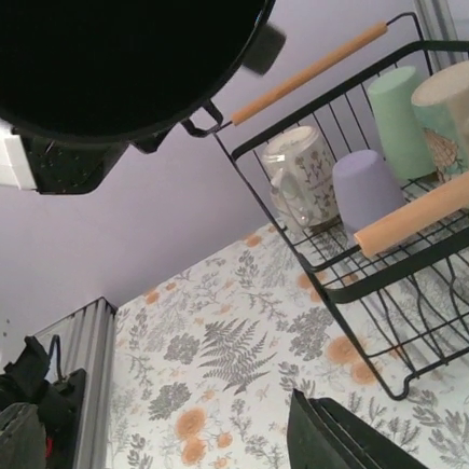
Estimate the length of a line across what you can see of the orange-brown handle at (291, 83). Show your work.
True span ~ 24.9 cm
Endpoints: (231, 121), (386, 25)
Span in pixels = sqrt((386 - 231)**2 + (121 - 25)**2) = 182 px
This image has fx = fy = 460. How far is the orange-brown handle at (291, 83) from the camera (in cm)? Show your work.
Distance = focal length * true span / span in pixels = 460 * 24.9 / 182 = 62.9 cm
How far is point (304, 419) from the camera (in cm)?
9.2
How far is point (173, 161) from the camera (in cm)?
80.8
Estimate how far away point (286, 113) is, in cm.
76.0
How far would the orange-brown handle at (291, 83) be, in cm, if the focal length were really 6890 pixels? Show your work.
Distance = focal length * true span / span in pixels = 6890 * 24.9 / 182 = 942.6 cm
